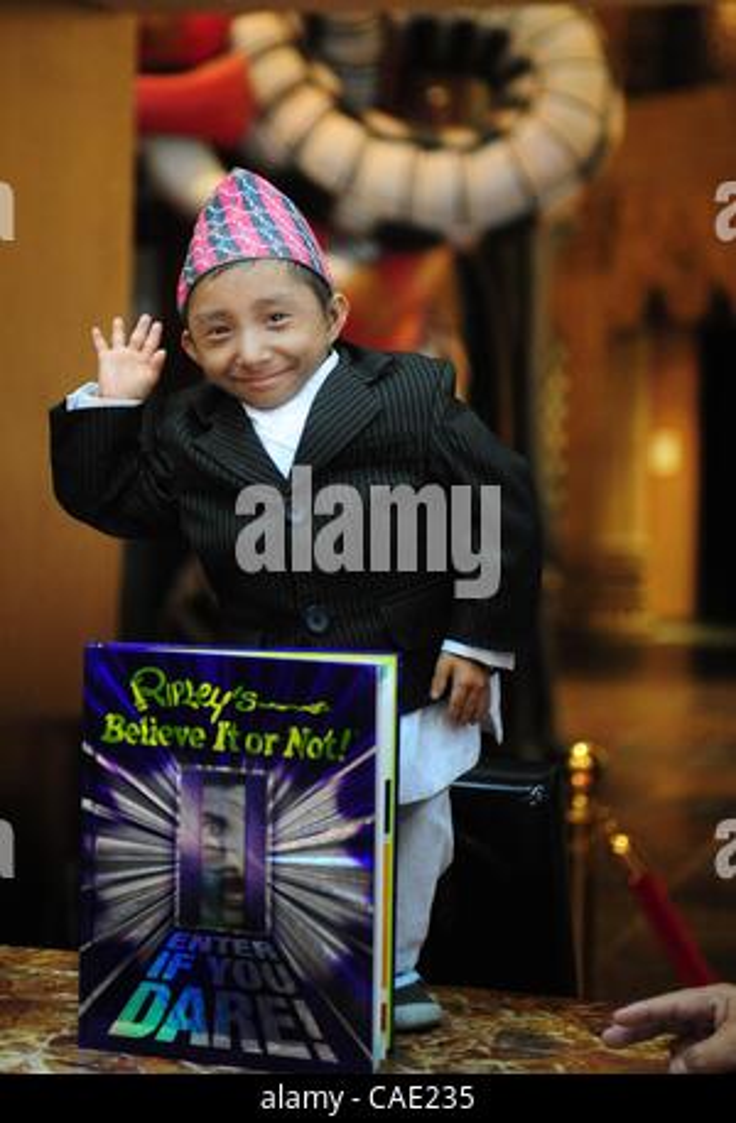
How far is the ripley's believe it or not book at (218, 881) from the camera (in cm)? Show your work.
Edge pixels: (240, 650), (240, 1068)
Actual size ≈ 29.7 cm
Size in pixels = 1068 − 650 = 418 px
Focal length ≈ 2850 px
Distance from the camera = focal length × actual size ÷ size in pixels = 2850 × 29.7 ÷ 418 = 202.5 cm
